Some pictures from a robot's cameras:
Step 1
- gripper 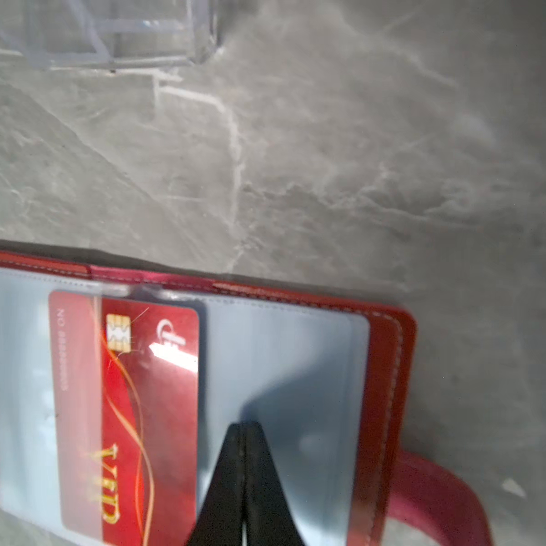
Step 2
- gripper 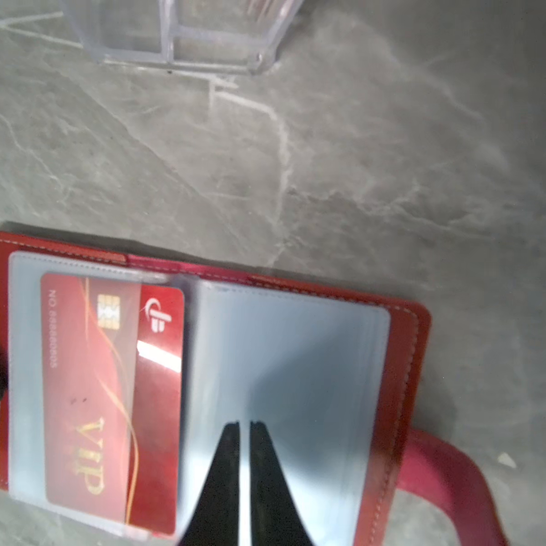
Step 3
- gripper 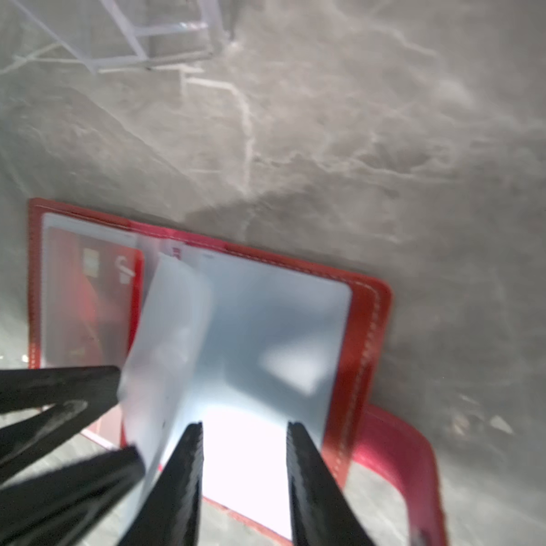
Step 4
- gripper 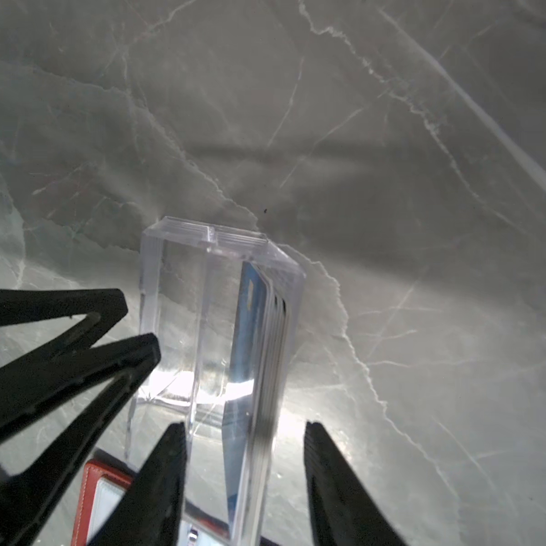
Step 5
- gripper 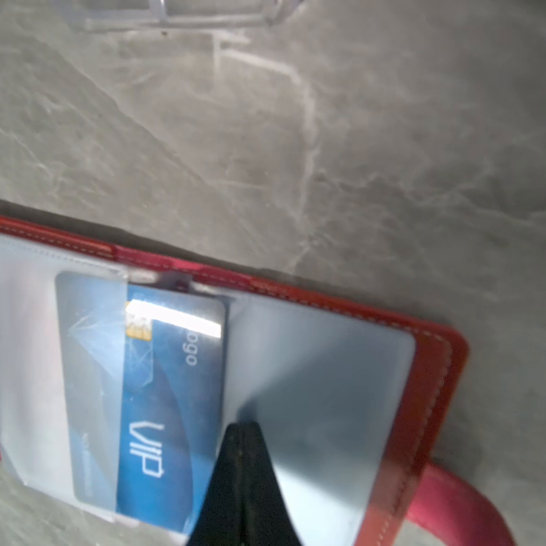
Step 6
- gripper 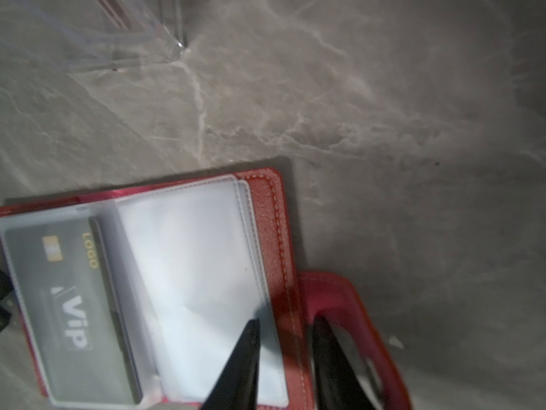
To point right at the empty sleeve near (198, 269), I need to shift 3.6 centimetres left and 1.7 centimetres up.
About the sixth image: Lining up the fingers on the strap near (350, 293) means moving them 2.6 centimetres right and 1.6 centimetres up.
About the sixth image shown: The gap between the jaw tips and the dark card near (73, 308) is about 9.7 centimetres.
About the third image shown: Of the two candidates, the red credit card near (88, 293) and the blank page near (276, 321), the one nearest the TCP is the blank page.
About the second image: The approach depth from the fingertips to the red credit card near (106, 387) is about 2.0 centimetres.
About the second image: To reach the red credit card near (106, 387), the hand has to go left.
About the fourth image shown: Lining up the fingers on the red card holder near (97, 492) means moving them 9.4 centimetres left and 13.2 centimetres down.
